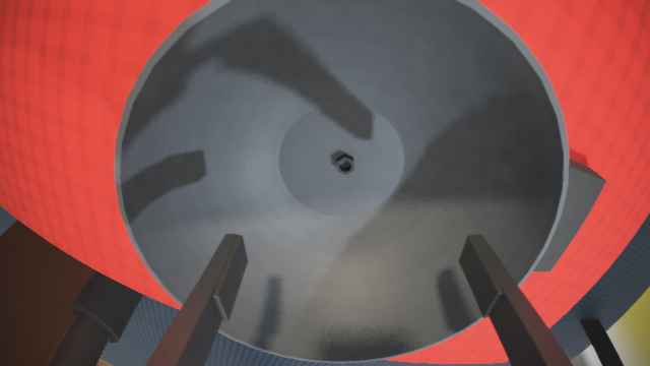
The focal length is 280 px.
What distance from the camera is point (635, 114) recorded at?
12.9 centimetres

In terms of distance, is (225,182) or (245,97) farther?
(225,182)

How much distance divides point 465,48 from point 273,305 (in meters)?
0.163

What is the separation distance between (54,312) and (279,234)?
126.9cm

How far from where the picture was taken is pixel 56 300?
72.3 cm

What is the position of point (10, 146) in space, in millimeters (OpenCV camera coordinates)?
(-329, -38, 163)

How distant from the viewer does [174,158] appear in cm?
11.6

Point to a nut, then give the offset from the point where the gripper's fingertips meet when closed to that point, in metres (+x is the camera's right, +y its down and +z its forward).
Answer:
(347, 169), offset (0.000, -0.034, 0.054)

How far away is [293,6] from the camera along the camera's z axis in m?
0.078

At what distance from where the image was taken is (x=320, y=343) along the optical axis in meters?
0.149

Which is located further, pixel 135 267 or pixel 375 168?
pixel 135 267

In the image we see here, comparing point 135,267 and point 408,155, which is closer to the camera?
point 408,155

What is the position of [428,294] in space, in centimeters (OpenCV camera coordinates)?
(6.1, 6.6, 15.2)

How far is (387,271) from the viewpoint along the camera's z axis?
0.170 m

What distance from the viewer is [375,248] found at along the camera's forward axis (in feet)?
0.581

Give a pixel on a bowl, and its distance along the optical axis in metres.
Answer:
(318, 230), 0.181 metres

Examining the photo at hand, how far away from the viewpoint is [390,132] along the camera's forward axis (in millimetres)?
150

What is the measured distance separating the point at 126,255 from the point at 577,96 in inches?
15.39

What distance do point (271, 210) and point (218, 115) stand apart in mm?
70
